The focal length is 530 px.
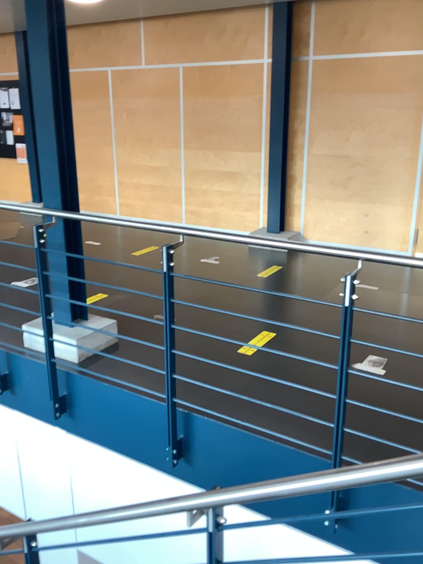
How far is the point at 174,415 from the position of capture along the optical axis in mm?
2914

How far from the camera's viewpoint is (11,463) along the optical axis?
3875 millimetres

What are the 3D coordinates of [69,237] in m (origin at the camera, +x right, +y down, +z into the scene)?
(-0.90, -0.28, 3.34)

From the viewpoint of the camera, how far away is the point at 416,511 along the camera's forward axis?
85.9 inches

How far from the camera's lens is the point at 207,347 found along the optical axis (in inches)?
137

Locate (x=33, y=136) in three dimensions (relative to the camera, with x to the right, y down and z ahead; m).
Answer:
(-1.10, -0.90, 3.24)

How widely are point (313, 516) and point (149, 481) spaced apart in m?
1.00

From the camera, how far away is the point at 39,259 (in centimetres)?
298

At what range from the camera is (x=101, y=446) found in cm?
325

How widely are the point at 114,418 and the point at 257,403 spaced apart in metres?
0.88

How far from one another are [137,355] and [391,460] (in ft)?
8.11

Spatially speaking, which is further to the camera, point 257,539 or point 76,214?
point 76,214

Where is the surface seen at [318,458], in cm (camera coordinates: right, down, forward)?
(50, 83, 249)

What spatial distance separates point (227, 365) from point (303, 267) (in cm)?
180

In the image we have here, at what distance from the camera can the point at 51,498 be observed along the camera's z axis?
146 inches

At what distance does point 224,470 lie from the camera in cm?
276

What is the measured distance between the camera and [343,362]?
2.14 meters

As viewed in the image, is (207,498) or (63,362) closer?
(207,498)

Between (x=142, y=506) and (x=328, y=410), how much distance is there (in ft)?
4.72

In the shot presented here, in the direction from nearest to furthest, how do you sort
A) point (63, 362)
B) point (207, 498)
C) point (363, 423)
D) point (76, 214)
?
point (207, 498) < point (363, 423) < point (76, 214) < point (63, 362)

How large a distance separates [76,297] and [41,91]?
4.11ft

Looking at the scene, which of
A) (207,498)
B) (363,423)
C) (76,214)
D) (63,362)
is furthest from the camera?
(63,362)
